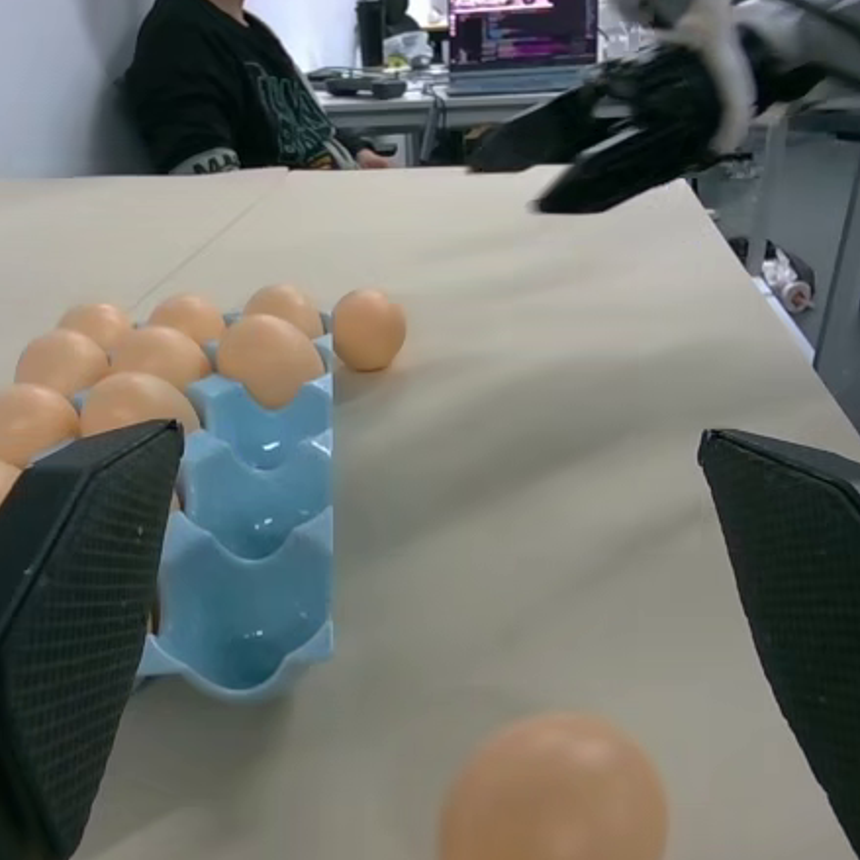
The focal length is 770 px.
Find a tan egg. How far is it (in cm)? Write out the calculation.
Pixel: (559, 794)
Endpoints: (451, 791), (663, 791)
Span in the image = 663 - 451 = 212 px
Physical span ≈ 4.4 cm
Distance from the camera = focal length × physical span / span in the image = 770 × 4.4 / 212 = 16.0 cm
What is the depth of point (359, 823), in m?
0.173
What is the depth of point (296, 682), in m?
0.214
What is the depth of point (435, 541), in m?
0.268
